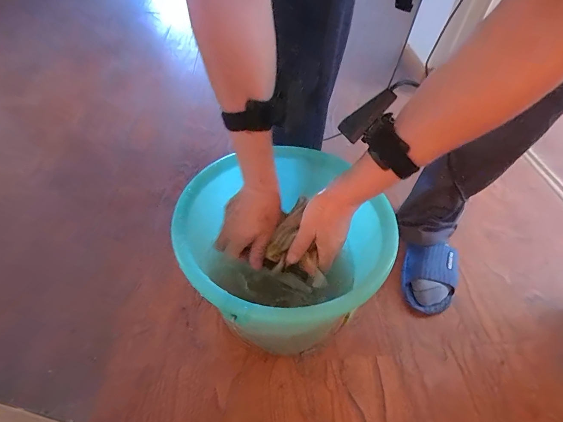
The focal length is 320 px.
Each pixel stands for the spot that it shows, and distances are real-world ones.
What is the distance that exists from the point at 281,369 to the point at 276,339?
0.154ft

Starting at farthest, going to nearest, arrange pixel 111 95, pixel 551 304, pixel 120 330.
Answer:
1. pixel 111 95
2. pixel 551 304
3. pixel 120 330

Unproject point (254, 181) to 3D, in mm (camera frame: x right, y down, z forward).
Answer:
(-37, -41, 430)

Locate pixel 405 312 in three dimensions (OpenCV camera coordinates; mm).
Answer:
(238, 195, 601)

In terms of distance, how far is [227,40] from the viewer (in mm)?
329

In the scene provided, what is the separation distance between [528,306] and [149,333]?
2.376ft

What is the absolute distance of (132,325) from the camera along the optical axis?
0.559 m

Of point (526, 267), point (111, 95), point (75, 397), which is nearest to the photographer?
point (75, 397)

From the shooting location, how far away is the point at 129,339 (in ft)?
1.787

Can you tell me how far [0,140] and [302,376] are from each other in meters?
0.997

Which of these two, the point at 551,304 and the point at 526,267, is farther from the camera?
the point at 526,267

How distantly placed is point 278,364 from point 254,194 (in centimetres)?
29.2

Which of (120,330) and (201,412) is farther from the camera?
(120,330)

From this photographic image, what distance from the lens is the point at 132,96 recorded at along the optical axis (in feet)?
3.352

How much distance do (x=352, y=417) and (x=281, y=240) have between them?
11.67 inches

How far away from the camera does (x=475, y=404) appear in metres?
0.500

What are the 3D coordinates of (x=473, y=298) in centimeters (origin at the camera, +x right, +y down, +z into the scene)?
(39.5, 18.0, 63.8)

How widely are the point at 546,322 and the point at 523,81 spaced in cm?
56.1

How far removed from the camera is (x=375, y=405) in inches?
19.41

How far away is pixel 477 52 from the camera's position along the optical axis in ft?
0.896

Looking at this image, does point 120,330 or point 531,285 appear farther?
point 531,285

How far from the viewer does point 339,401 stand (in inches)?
19.40

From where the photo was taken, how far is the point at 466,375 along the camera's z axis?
1.735 feet
